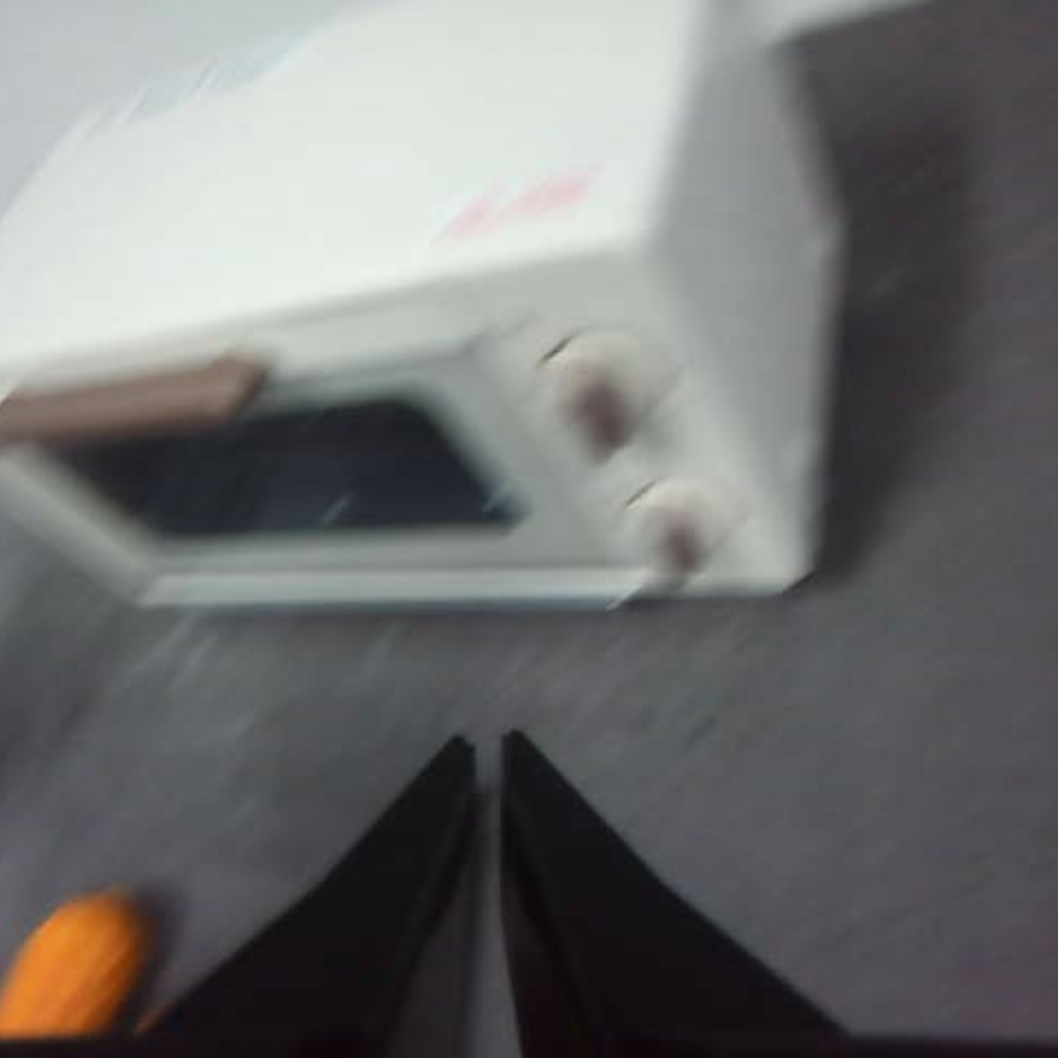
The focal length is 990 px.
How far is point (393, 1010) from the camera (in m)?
0.070
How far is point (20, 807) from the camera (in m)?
0.537
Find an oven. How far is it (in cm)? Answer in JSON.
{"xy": [402, 355], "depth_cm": 31.9}
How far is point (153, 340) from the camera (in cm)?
34.8
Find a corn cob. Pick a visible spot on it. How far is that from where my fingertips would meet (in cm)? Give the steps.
Where the fingertips would meet: at (490, 764), depth: about 12.3 cm
Corn cob: at (71, 966), depth: about 41.7 cm
Forward = object depth - fingertip depth = 41.7 - 12.3 = 29.4 cm
Right of the fingertips: about -17.3 cm
Down from the fingertips: about 15.5 cm
Total distance = sqrt(forward^2 + right^2 + down^2) = sqrt(29.4^2 + (-17.3)^2 + 15.5^2) = 37.5 cm
